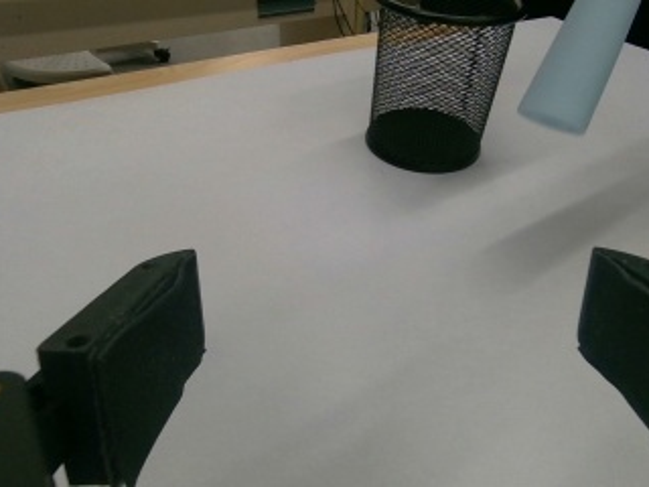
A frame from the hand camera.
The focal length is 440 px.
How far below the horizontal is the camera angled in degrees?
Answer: approximately 42°
